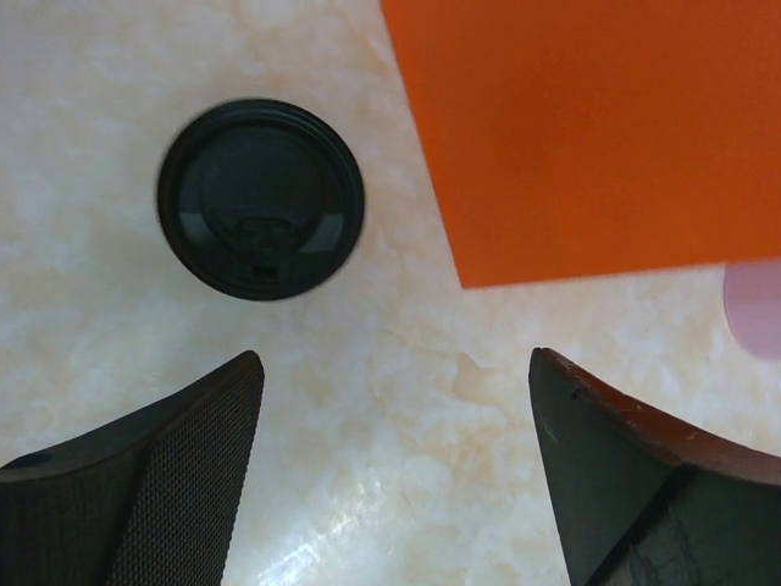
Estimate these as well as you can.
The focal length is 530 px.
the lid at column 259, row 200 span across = 9.3 centimeters
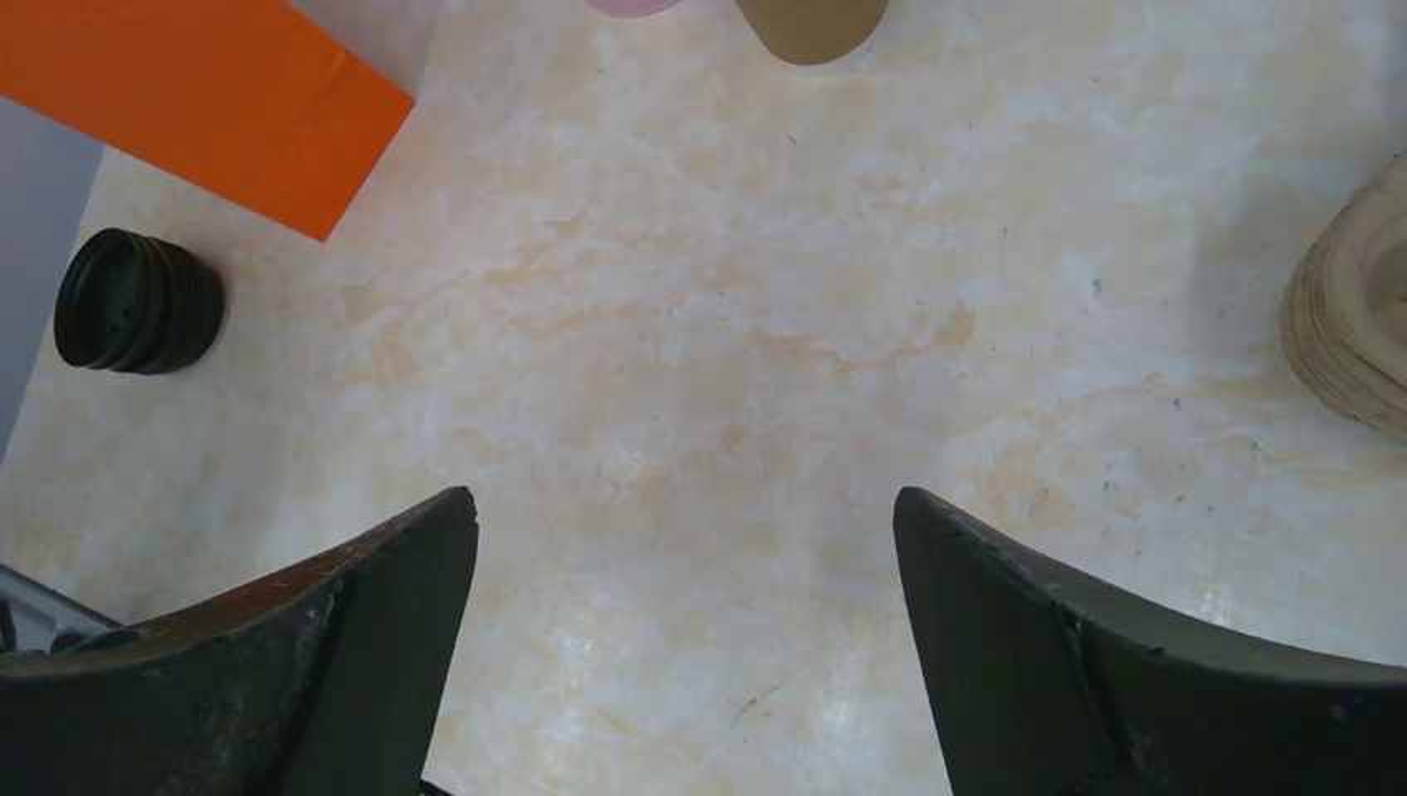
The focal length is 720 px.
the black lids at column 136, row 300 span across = 10.2 centimeters
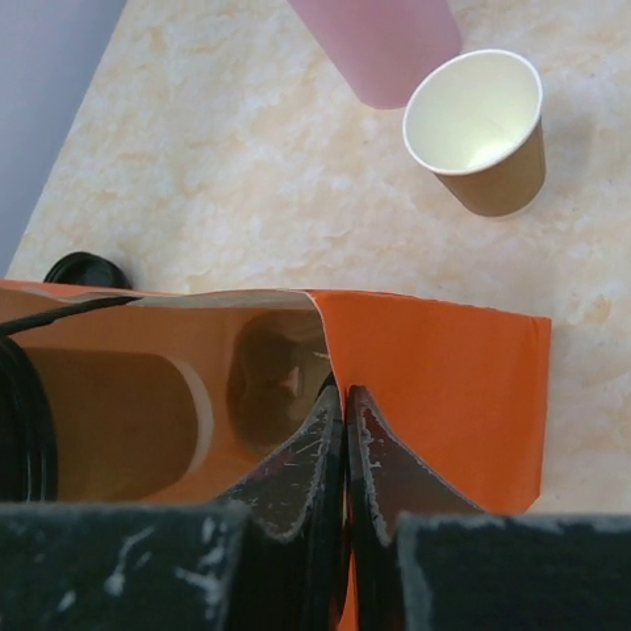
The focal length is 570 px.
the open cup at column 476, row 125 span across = 8.7 centimeters
